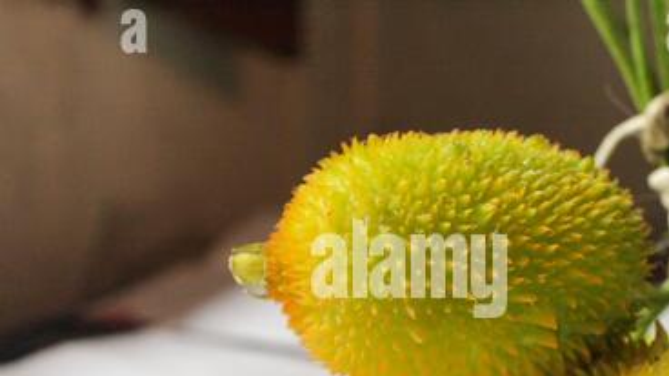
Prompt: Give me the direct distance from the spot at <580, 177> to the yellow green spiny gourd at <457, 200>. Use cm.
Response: 2.4 cm

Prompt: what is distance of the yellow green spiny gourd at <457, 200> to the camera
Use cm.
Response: 23.0 cm

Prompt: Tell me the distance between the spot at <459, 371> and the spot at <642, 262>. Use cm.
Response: 3.6 cm

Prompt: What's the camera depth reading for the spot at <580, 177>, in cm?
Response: 24.3 cm

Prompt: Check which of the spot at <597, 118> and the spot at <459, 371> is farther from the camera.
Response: The spot at <597, 118>

